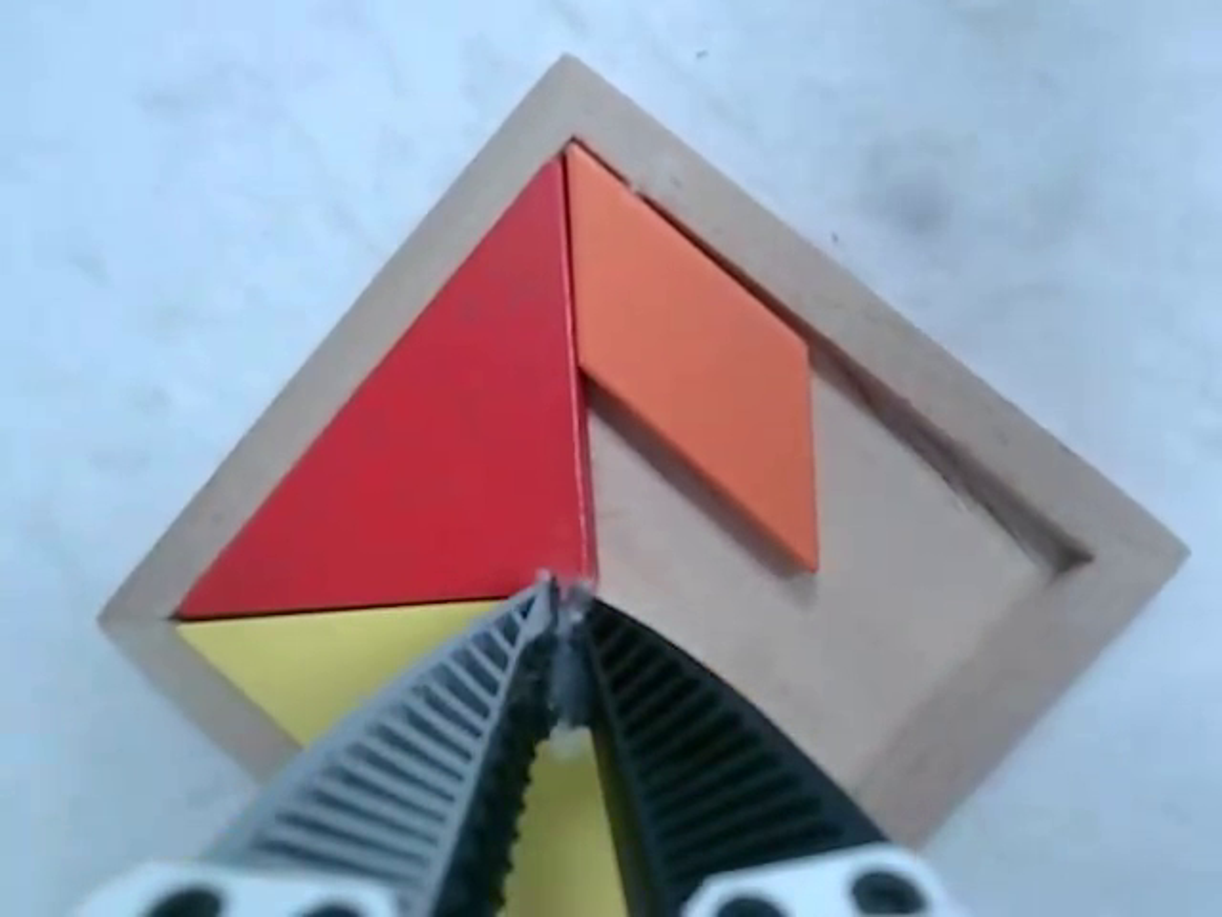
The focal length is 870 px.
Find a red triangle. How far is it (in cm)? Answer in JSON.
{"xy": [442, 461], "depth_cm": 12.7}
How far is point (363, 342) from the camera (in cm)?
13.0
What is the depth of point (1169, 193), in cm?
12.4
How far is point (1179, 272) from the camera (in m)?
0.124
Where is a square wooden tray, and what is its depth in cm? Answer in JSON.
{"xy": [1070, 554], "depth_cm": 12.3}
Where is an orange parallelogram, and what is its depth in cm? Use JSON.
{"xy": [697, 352], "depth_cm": 12.2}
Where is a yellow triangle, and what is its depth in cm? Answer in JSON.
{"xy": [346, 660], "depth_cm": 12.8}
